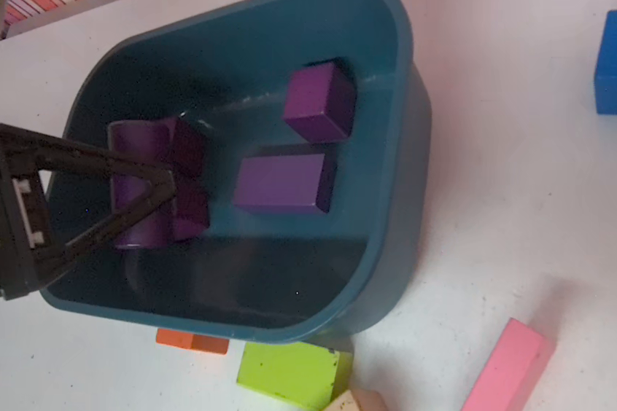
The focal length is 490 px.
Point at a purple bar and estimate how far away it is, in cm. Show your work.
Location: (319, 111)
Endpoints: (286, 102), (354, 102)
Apparent span = 354 - 286 = 68 px
Real span: about 3.9 cm
Depth = focal length * real span / apparent span = 490 * 3.9 / 68 = 28.1 cm
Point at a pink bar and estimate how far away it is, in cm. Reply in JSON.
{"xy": [518, 356], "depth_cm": 18.9}
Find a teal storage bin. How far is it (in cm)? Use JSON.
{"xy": [270, 278], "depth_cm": 29.3}
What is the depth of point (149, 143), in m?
0.331
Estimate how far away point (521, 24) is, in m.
0.256
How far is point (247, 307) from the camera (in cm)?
29.7
